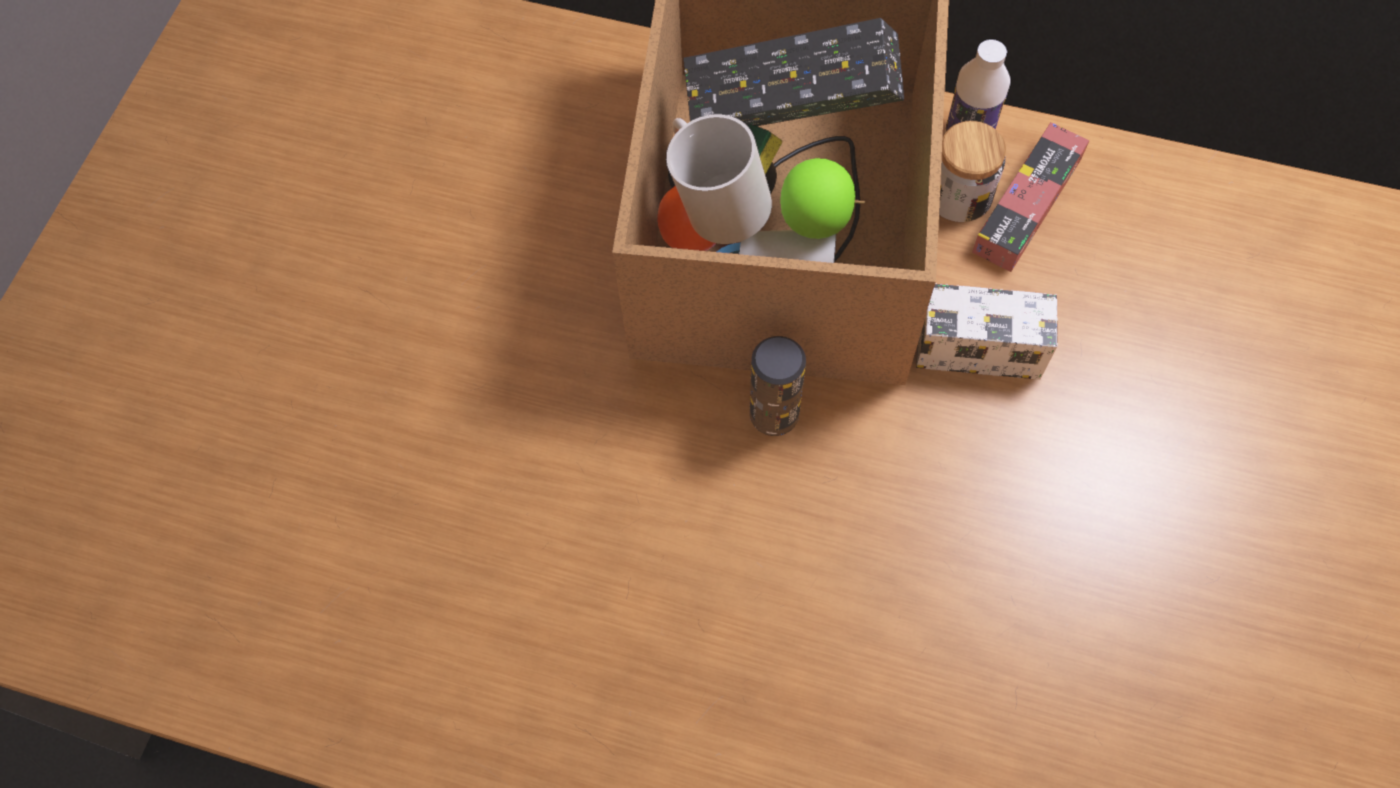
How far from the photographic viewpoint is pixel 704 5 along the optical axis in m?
1.414

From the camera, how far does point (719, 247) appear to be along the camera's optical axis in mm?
1421

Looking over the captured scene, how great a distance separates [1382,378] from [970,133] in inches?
20.11

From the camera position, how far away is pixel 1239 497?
4.215 ft

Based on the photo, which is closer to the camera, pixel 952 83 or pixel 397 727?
pixel 397 727

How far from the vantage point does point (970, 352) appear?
4.291ft

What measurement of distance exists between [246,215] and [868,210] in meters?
0.721

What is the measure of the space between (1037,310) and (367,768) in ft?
2.638

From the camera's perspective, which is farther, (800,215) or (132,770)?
(132,770)

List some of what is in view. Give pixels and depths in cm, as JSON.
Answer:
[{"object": "box", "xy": [1030, 197], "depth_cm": 139.9}]

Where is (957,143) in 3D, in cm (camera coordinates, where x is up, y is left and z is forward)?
(27.2, -28.0, 136.1)

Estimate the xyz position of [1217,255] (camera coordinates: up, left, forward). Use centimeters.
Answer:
(15.6, -58.1, 140.7)

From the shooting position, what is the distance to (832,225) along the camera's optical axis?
4.109ft

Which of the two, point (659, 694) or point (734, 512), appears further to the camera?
point (734, 512)

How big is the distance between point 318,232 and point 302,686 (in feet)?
1.719

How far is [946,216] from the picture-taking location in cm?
142.4

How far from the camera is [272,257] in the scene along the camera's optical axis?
1.431 metres

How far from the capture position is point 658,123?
1.336 metres
